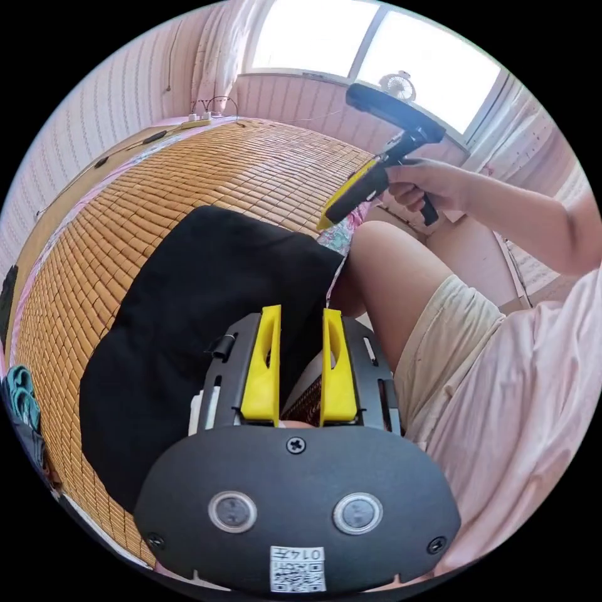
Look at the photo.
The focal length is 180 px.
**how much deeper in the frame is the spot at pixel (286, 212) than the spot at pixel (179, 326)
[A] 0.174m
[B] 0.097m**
[A] 0.174m

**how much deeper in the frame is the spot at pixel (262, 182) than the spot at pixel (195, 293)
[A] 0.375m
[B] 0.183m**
[B] 0.183m

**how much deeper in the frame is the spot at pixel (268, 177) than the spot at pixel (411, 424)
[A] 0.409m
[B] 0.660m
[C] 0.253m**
[C] 0.253m

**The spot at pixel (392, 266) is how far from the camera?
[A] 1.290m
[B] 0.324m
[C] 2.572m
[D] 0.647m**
[B] 0.324m

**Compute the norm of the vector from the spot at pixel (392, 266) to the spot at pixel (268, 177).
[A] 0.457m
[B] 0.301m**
[A] 0.457m

